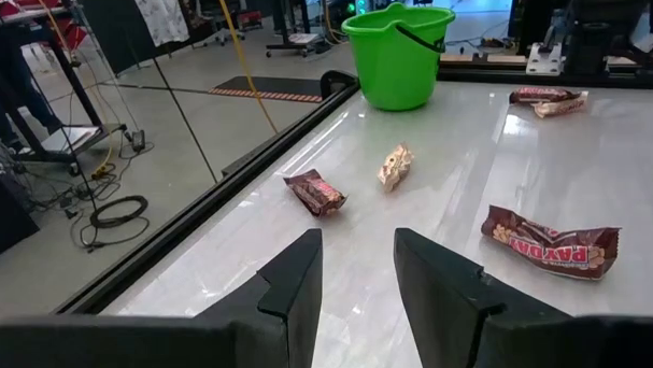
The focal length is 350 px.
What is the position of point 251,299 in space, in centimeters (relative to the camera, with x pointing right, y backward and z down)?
(-1.4, -6.4, 2.1)

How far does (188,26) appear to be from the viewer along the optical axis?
17.554ft

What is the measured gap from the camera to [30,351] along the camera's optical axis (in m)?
0.035

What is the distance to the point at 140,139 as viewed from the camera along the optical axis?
8.961 ft

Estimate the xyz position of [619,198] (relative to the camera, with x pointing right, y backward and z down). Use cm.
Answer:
(28.2, -33.3, 1.4)

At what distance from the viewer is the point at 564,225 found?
0.314 metres

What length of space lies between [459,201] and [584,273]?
0.127 metres

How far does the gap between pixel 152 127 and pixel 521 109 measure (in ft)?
9.921

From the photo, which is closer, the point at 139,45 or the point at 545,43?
the point at 545,43

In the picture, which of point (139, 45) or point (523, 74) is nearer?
point (523, 74)

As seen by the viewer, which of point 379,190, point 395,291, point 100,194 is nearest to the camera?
point 395,291

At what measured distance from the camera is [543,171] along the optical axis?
1.263ft

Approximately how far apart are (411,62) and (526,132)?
7.19 inches

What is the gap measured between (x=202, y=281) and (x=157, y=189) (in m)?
1.981

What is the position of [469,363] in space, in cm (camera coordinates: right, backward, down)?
(2.6, -6.2, 3.2)

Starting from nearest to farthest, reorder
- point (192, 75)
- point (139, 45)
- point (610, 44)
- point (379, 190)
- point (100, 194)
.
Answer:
point (379, 190) → point (610, 44) → point (100, 194) → point (192, 75) → point (139, 45)

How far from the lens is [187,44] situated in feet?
17.726

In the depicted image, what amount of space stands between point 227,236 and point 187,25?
590.4 centimetres

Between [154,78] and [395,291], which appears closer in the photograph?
[395,291]

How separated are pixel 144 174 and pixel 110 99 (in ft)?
5.948

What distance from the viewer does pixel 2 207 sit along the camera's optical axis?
69.52 inches

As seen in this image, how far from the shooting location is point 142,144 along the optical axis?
2657mm

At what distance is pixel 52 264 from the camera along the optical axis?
1.634m
